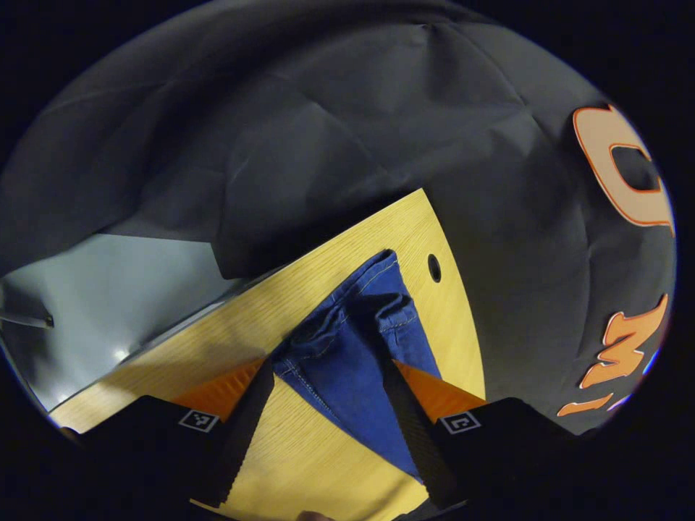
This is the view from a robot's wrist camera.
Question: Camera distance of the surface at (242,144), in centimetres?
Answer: about 42 centimetres

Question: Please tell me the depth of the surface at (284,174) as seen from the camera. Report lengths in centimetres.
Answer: about 50 centimetres

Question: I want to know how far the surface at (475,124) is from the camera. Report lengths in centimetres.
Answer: about 32 centimetres

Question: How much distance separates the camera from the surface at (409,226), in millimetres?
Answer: about 405 millimetres

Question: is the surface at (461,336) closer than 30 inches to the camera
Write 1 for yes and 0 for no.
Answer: 1

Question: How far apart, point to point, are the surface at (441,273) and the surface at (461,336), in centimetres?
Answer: about 21 centimetres

